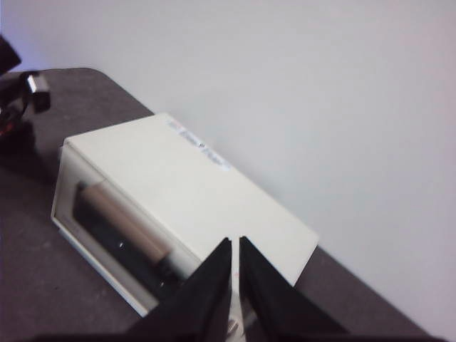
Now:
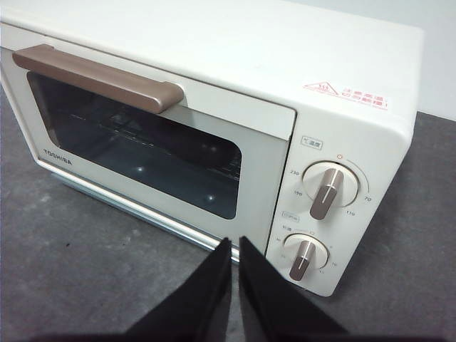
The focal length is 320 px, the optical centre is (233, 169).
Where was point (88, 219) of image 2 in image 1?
[74, 272]
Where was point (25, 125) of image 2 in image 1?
[58, 196]
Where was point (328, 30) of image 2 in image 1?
[264, 222]
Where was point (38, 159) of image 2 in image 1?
[53, 216]
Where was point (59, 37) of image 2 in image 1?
[117, 186]
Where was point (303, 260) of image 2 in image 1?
out of view
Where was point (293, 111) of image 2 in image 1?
hidden
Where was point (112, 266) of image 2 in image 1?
[82, 314]
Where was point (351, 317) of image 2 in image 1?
out of view
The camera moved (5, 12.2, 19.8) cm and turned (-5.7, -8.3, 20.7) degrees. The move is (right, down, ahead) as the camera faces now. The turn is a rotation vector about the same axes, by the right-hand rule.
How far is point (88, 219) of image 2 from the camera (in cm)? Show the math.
In image 1: (74, 272)
Lens distortion: small
Corrected for the turn = (74, 272) rotated by (5.7, 8.3, -20.7) degrees = (168, 272)
Disparity in x = 168 − 88 = 80 px
Pixels from centre = 168 − 233 = -65 px
Depth = (focal length × move right − pixels from centre × move ahead) / disparity = (320 × 5 − (-65) × 19.8) / 80 = (1600 − (-1287)) / 80 = 2887 / 80 = 36.1 cm
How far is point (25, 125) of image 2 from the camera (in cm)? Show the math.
In image 1: (58, 196)
Lens distortion: small
Corrected for the turn = (58, 196) rotated by (5.7, 8.3, -20.7) degrees = (128, 212)
Disparity in x = 128 − 25 = 103 px
Pixels from centre = 128 − 233 = -105 px
Depth = (focal length × move right − pixels from centre × move ahead) / disparity = (320 × 5 − (-105) × 19.8) / 103 = (1600 − (-2079)) / 103 = 3679 / 103 = 35.7 cm
